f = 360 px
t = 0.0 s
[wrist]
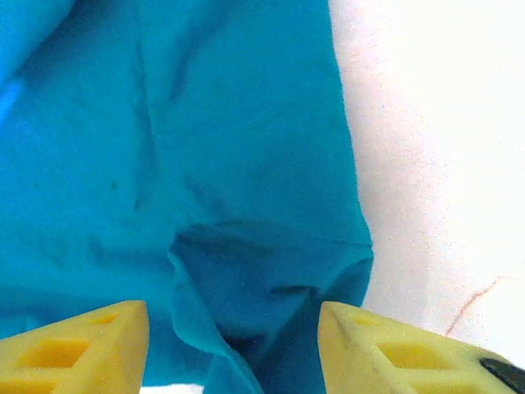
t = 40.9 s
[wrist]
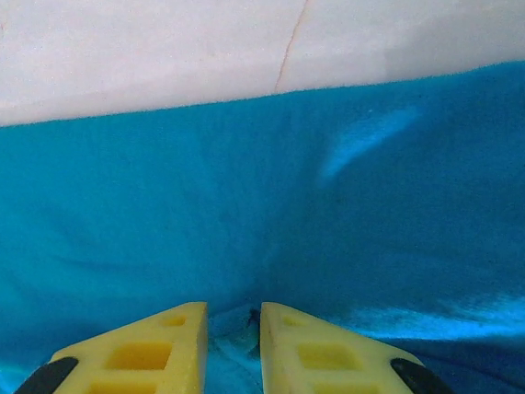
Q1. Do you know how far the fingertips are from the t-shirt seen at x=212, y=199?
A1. About 3.3 cm from the t-shirt seen at x=212, y=199.

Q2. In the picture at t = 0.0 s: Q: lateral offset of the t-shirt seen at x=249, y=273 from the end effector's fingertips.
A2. It comes to 0.7 cm to the right.

